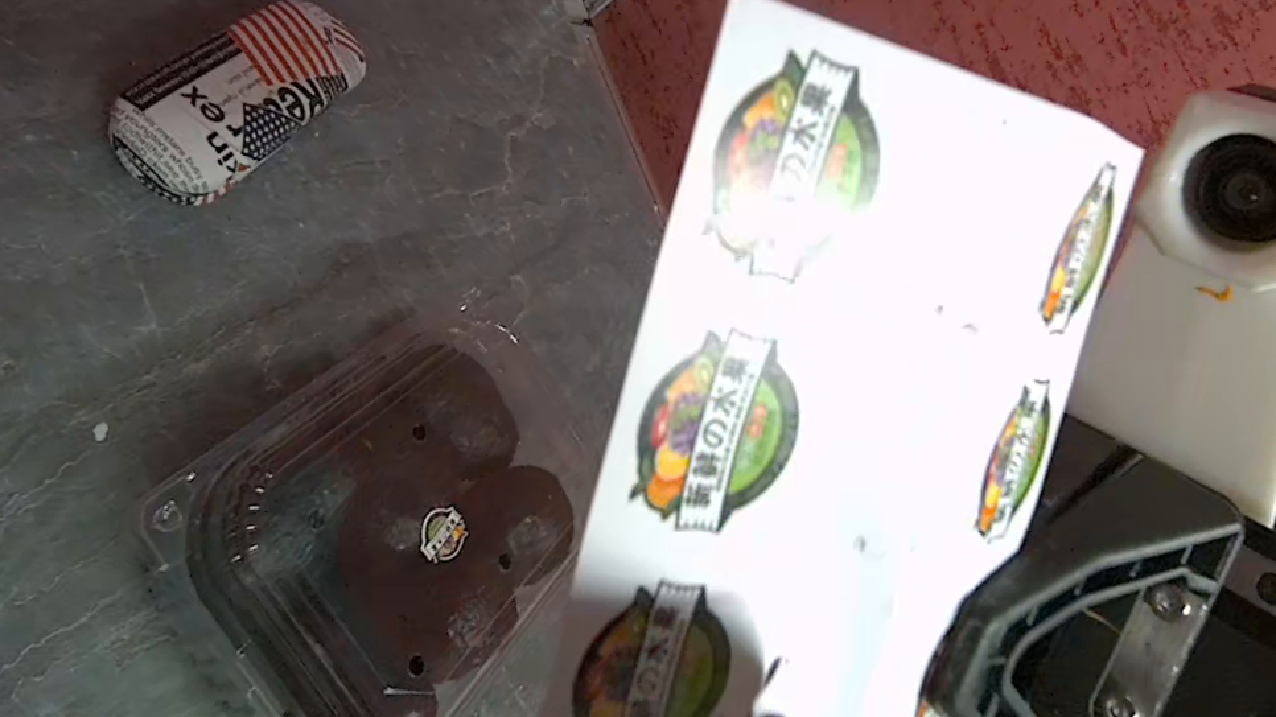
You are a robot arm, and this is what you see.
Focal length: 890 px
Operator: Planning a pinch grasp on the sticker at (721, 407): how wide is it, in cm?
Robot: approx. 2.0 cm
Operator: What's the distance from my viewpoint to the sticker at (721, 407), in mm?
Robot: approx. 99 mm
